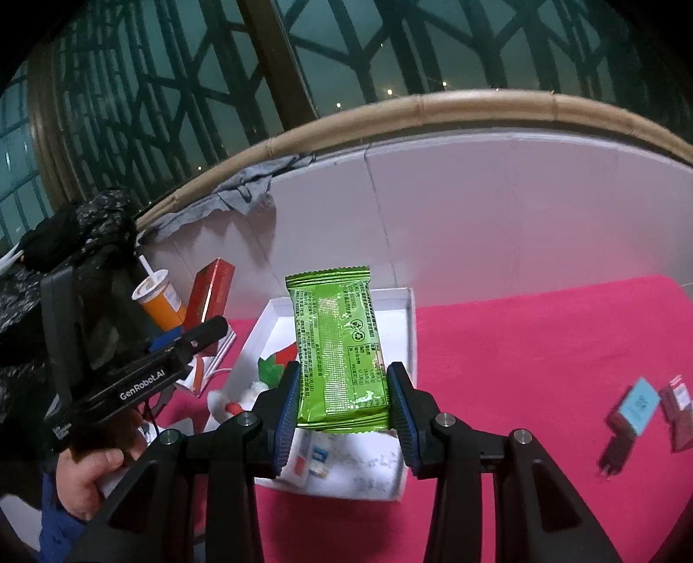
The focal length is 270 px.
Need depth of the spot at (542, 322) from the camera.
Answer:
31.3 cm
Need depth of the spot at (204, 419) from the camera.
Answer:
35.0 cm
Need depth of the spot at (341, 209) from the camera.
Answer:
34.8 cm
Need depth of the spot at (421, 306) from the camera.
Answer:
42.3 cm
